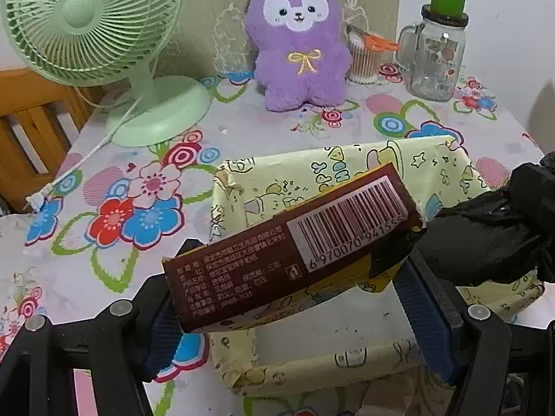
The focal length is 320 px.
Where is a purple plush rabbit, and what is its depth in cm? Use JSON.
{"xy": [296, 41], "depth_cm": 40.6}
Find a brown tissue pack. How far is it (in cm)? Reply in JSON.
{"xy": [288, 244], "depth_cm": 8.0}
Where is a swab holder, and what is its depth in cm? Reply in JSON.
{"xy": [366, 57], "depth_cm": 47.2}
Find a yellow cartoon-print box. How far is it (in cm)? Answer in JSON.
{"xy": [345, 161], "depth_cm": 24.4}
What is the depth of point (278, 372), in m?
0.125
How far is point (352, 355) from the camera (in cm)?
13.0
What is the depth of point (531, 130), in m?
0.723
